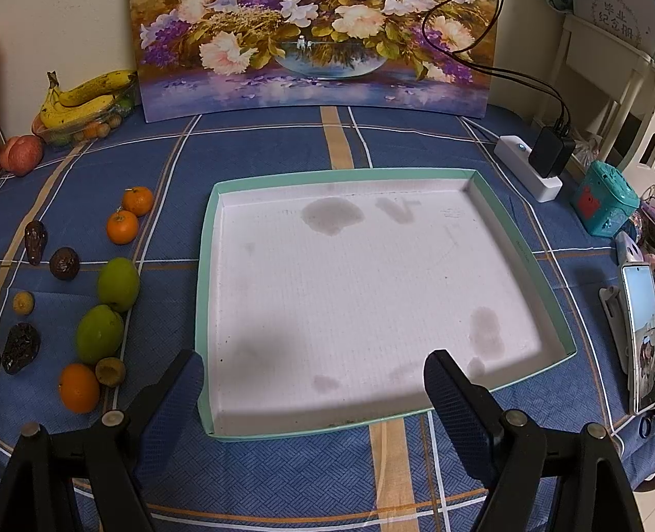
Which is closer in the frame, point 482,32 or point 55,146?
point 482,32

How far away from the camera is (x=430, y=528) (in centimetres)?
14.7

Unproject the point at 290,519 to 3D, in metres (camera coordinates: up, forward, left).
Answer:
(-0.159, 0.150, 0.021)

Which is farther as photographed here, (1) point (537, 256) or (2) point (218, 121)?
(2) point (218, 121)

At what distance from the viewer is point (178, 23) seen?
32.6 centimetres

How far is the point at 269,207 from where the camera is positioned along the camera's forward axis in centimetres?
30.7

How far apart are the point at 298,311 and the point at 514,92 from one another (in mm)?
639

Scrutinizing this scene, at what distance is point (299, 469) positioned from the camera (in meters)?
0.173

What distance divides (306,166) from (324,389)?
0.241m

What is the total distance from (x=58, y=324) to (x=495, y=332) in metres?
0.397

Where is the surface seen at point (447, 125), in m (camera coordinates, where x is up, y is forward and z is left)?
(0.222, 0.443, -0.193)

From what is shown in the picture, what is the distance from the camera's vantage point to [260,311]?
0.788 ft

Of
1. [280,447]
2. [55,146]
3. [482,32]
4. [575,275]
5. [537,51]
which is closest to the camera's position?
[280,447]

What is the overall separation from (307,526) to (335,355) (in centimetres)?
12.4

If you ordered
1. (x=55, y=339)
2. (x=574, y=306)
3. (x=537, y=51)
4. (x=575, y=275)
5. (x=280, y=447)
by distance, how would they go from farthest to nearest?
(x=537, y=51) → (x=575, y=275) → (x=574, y=306) → (x=55, y=339) → (x=280, y=447)

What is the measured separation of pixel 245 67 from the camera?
394mm

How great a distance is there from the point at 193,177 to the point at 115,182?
0.387ft

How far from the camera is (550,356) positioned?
223 mm

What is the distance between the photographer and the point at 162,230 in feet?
0.941

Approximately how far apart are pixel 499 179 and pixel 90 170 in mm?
571

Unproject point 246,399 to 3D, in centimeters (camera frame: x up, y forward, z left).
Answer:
(-9.2, 19.9, 5.5)

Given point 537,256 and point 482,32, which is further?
point 482,32

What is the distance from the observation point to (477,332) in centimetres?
23.8
